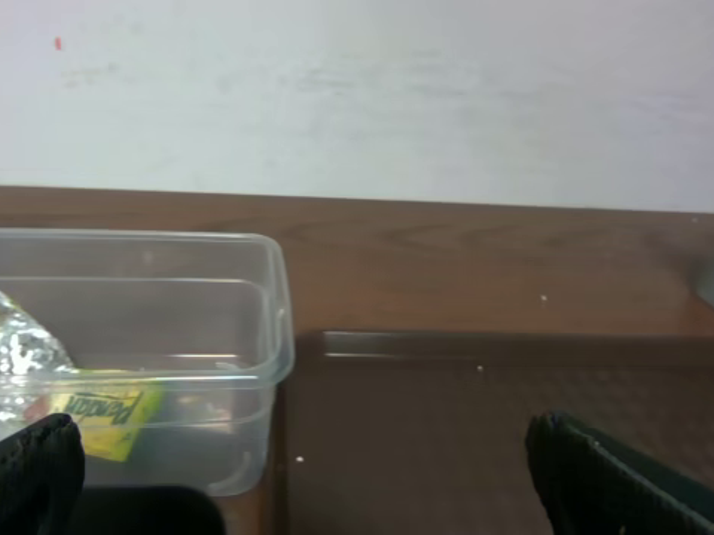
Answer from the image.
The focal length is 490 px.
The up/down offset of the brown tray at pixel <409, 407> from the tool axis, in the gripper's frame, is 6 in down.
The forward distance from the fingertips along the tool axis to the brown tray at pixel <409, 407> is 7 in.
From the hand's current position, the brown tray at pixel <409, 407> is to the right.
